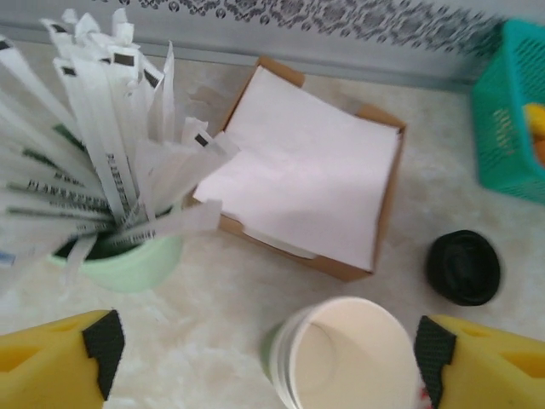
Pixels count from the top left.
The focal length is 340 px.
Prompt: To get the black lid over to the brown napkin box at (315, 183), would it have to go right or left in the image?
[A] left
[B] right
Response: A

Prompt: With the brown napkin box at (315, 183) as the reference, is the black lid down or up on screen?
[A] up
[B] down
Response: B

